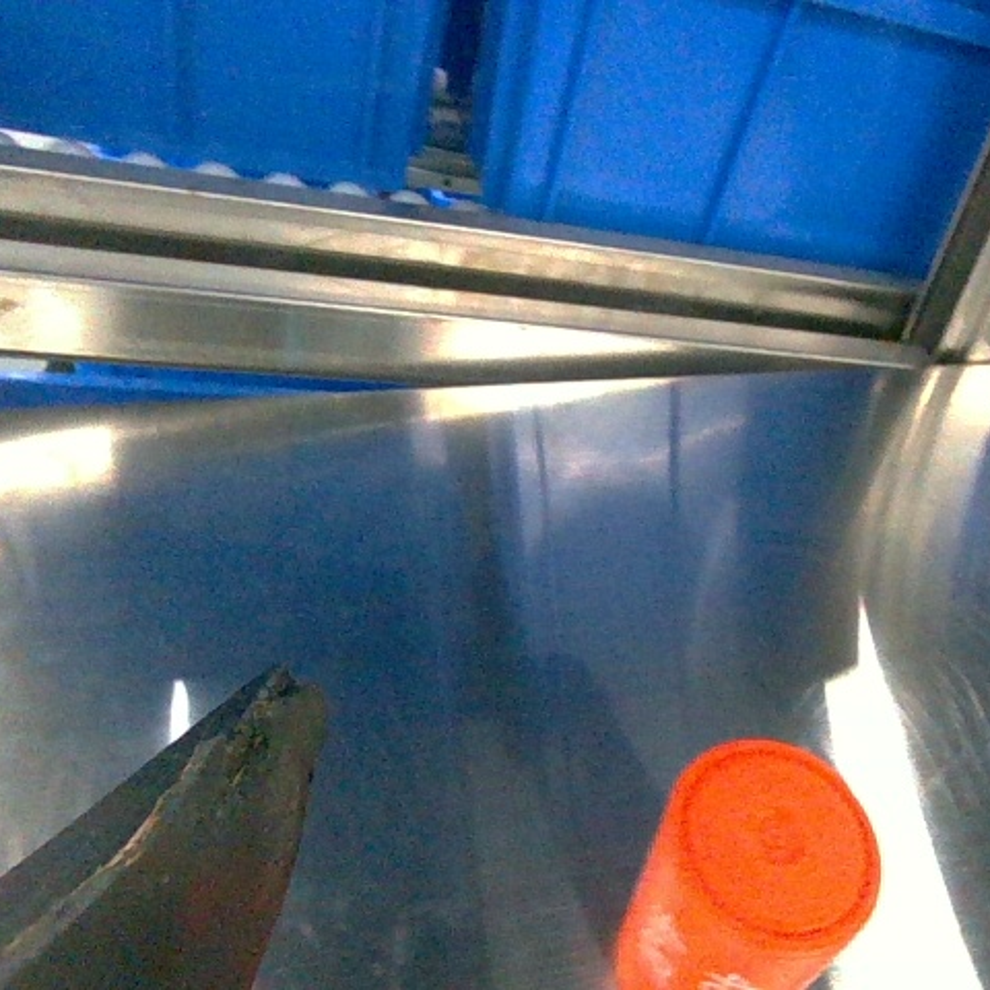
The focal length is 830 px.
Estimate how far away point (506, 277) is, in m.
0.470
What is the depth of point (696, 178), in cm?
48.5
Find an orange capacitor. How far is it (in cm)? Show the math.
Position in the image: (757, 887)
Edges: (646, 865), (879, 865)
Span in pixels = 879 - 646 = 233 px
Physical span ≈ 5.1 cm
Depth = focal length × physical span / span in pixels = 830 × 5.1 / 233 = 18.2 cm
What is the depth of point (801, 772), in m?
0.189
